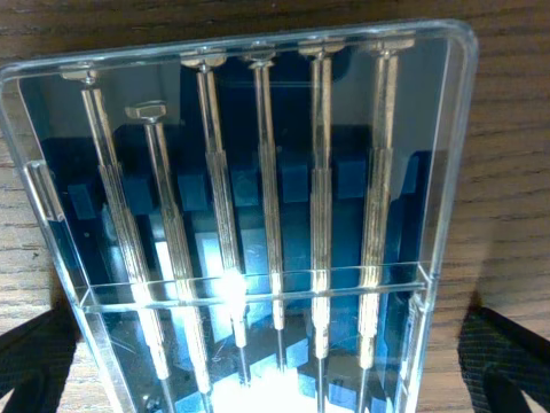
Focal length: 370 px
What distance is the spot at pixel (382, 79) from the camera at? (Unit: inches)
2.6 inches

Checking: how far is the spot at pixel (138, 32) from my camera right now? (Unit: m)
0.063 metres

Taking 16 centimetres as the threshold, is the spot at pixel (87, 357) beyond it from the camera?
no

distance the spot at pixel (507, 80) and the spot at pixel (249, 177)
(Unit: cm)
5.1 centimetres

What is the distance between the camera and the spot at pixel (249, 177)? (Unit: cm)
7.0 centimetres

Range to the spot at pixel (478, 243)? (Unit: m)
0.089 metres

